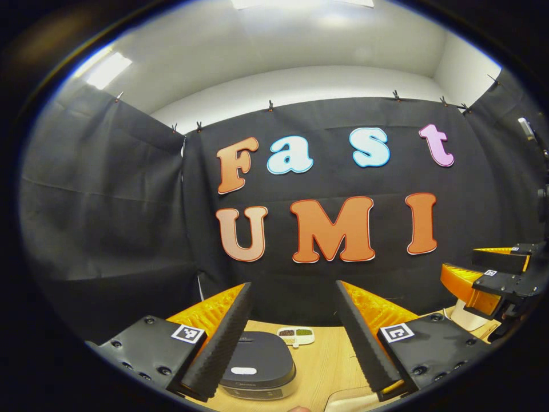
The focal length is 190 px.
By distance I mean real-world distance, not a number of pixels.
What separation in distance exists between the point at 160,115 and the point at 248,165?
1922 millimetres

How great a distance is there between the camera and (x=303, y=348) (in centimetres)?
48.0

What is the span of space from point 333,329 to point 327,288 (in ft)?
0.77

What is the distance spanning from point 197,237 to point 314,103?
117.7cm

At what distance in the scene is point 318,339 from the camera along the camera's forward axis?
0.54 meters

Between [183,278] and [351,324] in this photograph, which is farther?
[183,278]

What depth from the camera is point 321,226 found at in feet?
2.49

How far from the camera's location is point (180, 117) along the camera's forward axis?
5.100 feet

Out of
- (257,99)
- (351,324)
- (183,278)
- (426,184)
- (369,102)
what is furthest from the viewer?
(257,99)

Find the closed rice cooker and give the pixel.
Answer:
(259, 361)

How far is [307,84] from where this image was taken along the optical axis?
3.224 feet

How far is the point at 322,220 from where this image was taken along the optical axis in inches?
29.95

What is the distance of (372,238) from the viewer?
67.0 centimetres

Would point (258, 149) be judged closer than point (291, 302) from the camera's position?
No

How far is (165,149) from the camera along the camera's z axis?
3.540 ft

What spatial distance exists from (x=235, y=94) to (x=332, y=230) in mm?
1456

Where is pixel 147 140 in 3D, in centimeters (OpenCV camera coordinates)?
(-82.4, -47.3, 89.5)

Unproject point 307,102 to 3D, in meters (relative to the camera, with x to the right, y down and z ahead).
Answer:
(0.178, -0.697, 0.911)
